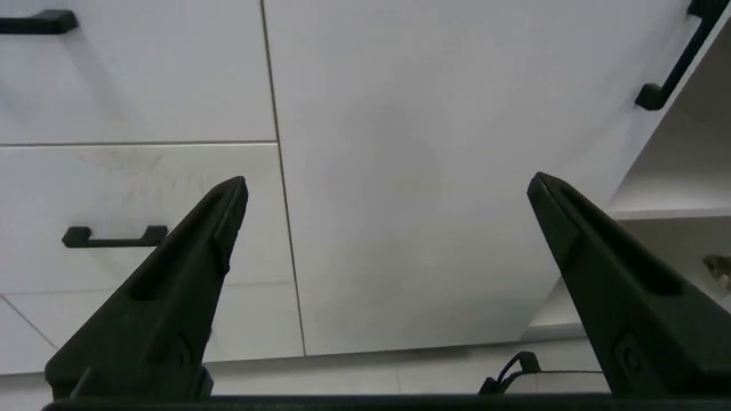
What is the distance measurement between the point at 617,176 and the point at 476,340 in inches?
14.32

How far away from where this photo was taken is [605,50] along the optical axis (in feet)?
1.085

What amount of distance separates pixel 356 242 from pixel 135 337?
38.9cm

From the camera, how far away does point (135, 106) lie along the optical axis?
0.326 m

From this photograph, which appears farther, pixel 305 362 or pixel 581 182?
pixel 305 362

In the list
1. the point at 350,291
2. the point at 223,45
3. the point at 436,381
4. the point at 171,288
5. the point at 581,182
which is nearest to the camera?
the point at 171,288

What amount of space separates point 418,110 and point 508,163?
0.125 meters

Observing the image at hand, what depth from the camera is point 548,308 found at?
694 mm

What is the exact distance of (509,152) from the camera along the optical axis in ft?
1.284

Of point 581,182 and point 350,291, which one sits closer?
point 581,182

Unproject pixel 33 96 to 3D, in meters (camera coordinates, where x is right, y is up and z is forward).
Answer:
(-0.276, 0.095, 0.315)

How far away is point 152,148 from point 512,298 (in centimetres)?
52.1

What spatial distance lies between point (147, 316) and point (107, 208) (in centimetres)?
38.9

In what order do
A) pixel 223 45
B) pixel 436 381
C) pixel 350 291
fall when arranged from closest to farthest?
1. pixel 223 45
2. pixel 350 291
3. pixel 436 381

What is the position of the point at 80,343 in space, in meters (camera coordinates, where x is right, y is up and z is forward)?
(-0.053, -0.025, 0.070)

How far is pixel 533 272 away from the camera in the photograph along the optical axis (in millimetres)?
536

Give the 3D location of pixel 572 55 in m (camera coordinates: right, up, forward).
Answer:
(0.186, 0.137, 0.330)

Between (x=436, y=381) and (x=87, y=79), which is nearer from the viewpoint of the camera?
(x=87, y=79)

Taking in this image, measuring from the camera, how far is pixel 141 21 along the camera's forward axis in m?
0.284

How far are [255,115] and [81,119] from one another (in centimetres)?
15.2

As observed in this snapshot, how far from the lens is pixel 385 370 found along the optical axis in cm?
72.5

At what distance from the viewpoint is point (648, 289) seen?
0.087m

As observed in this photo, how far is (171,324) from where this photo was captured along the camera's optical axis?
0.258 feet
